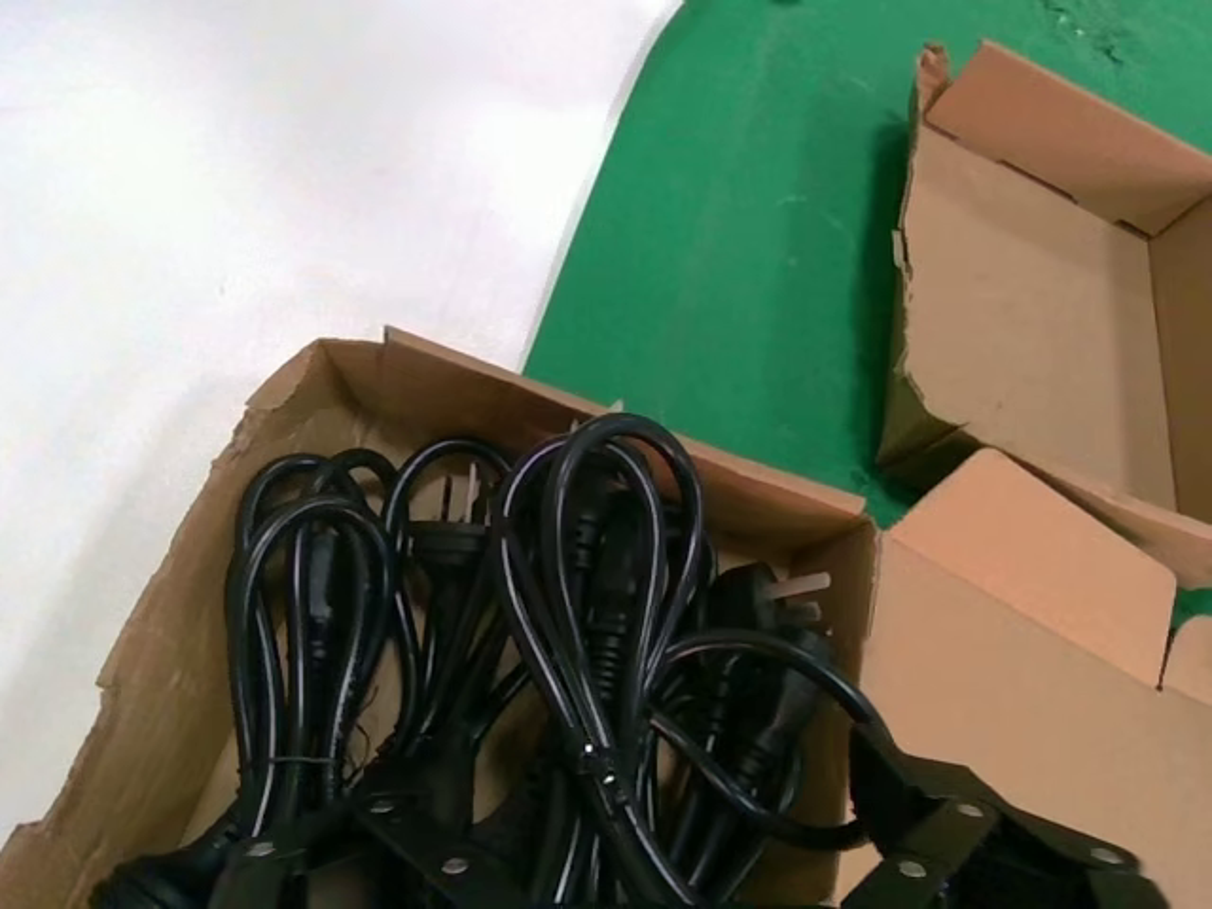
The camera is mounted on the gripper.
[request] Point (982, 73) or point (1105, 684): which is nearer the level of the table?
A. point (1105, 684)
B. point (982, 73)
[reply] A. point (1105, 684)
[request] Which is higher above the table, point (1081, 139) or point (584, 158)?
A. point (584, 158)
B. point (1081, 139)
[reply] B. point (1081, 139)
